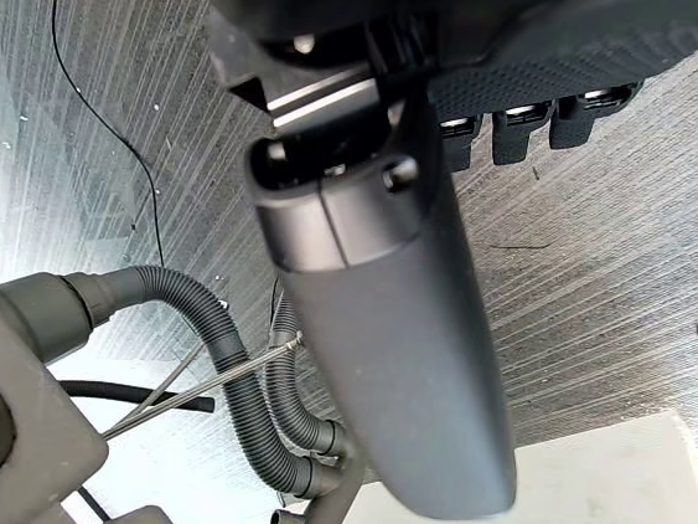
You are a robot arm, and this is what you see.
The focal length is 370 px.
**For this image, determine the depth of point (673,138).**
17.6 in

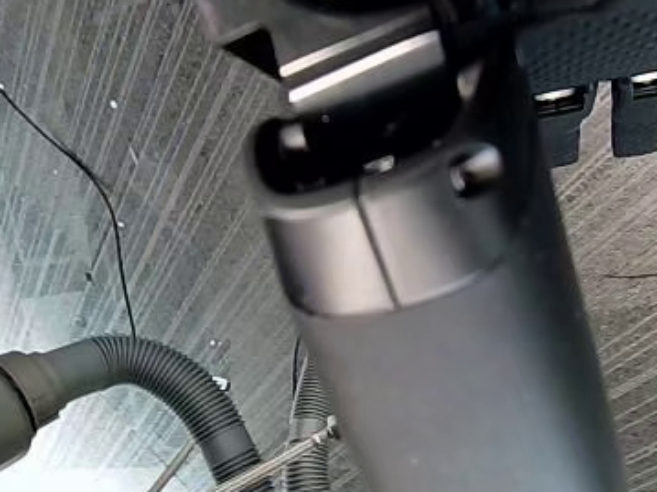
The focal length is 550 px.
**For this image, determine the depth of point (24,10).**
34.4 in

